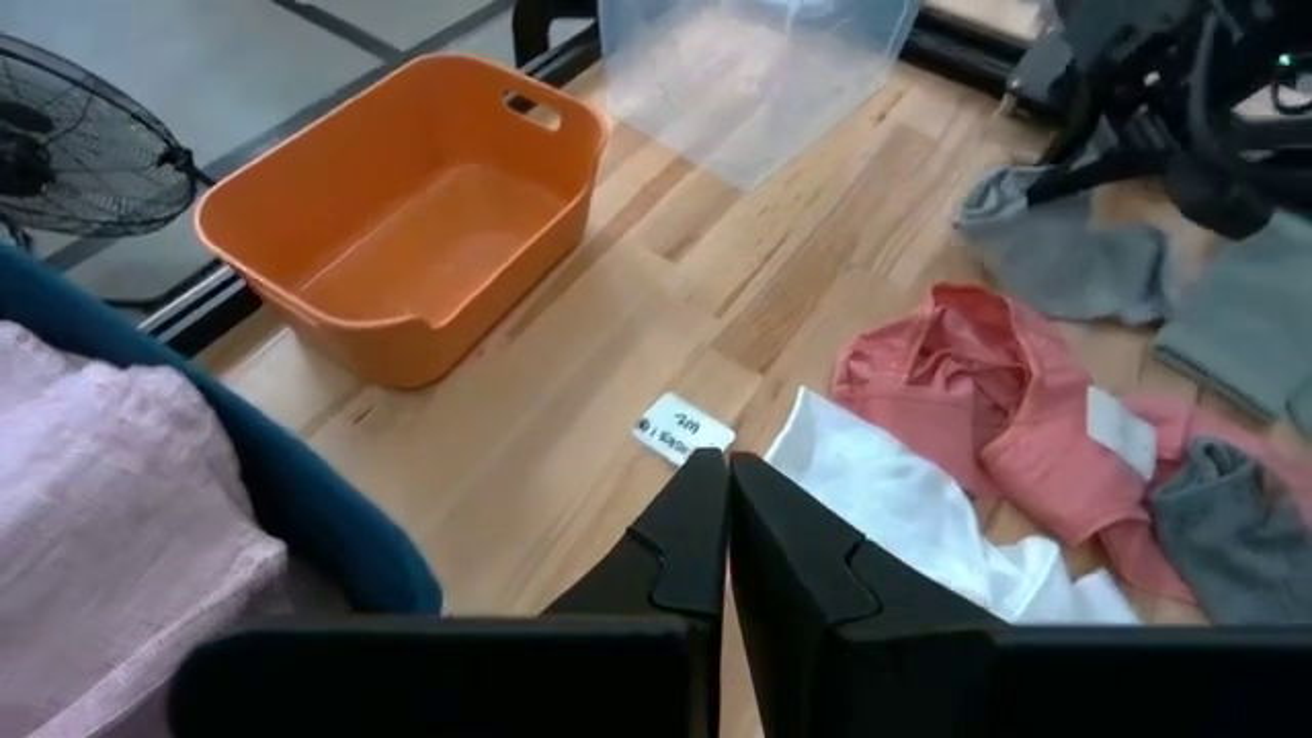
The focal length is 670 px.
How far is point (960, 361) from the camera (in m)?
0.391
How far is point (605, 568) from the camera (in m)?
0.067
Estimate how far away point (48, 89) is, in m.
1.137
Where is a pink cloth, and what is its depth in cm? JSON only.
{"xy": [138, 556], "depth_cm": 18.4}
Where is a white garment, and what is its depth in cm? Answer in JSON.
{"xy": [890, 493], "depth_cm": 34.3}
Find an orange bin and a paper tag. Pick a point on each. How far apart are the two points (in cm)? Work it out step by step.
Orange bin: pixel (402, 218), depth: about 45.1 cm
Paper tag: pixel (677, 429), depth: about 37.4 cm
Gap in the image plane: about 23.0 cm
Depth gap = 45.1 - 37.4 = 7.7 cm
Distance = sqrt(gap in the image plane^2 + depth gap^2) = sqrt(23.0^2 + 7.7^2) = 24.3 cm
